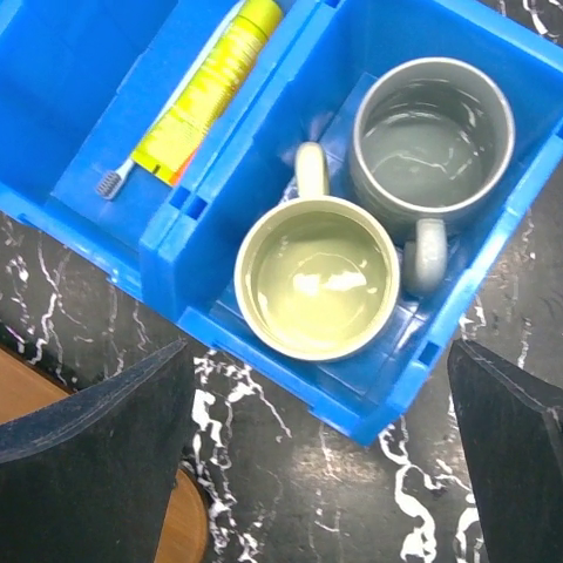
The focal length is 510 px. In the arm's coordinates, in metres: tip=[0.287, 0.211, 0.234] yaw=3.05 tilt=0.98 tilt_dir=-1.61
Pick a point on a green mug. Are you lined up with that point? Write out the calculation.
Green mug: at (316, 263)
Spot straight below the gripper: (331, 344)
Offset right in the image ≈ -0.011 m
Offset up in the image ≈ 0.050 m
Image right, in the arm's axes = (cos(yaw), sin(yaw)) = (cos(3.05), sin(3.05)) = (-0.996, 0.091)
Image up, in the arm's axes = (-sin(yaw), cos(yaw)) = (-0.091, -0.996)
Move = offset right * image right + offset up * image up = -0.011 * (-0.996, 0.091) + 0.050 * (-0.091, -0.996) = (0.006, -0.051) m
New position = tip + move = (0.287, 0.211) + (0.006, -0.051) = (0.293, 0.160) m
Length of the move = sqrt(0.006^2 + (-0.051)^2) = 0.051 m
Lined up (within 0.02 m)? 0.051 >= 0.02, so no
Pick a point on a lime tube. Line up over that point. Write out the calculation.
Lime tube: at (174, 137)
Spot straight below the gripper: (331, 344)
Offset right in the image ≈ -0.115 m
Offset up in the image ≈ 0.147 m
Image right, in the arm's axes = (cos(yaw), sin(yaw)) = (cos(3.05), sin(3.05)) = (-0.996, 0.091)
Image up, in the arm's axes = (-sin(yaw), cos(yaw)) = (-0.091, -0.996)
Move = offset right * image right + offset up * image up = -0.115 * (-0.996, 0.091) + 0.147 * (-0.091, -0.996) = (0.101, -0.157) m
New position = tip + move = (0.287, 0.211) + (0.101, -0.157) = (0.388, 0.054) m
Length of the move = sqrt(0.101^2 + (-0.157)^2) = 0.187 m
Lined up before the move (within 0.02 m)? 0.187 >= 0.02, so no
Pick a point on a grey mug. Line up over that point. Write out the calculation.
Grey mug: at (433, 131)
Spot straight below the gripper: (331, 344)
Offset right in the image ≈ 0.070 m
Offset up in the image ≈ 0.148 m
Image right, in the arm's axes = (cos(yaw), sin(yaw)) = (cos(3.05), sin(3.05)) = (-0.996, 0.091)
Image up, in the arm's axes = (-sin(yaw), cos(yaw)) = (-0.091, -0.996)
Move = offset right * image right + offset up * image up = 0.070 * (-0.996, 0.091) + 0.148 * (-0.091, -0.996) = (-0.083, -0.141) m
New position = tip + move = (0.287, 0.211) + (-0.083, -0.141) = (0.204, 0.070) m
Length of the move = sqrt((-0.083)^2 + (-0.141)^2) = 0.164 m
Lined up before the move (within 0.02 m)? 0.164 >= 0.02, so no
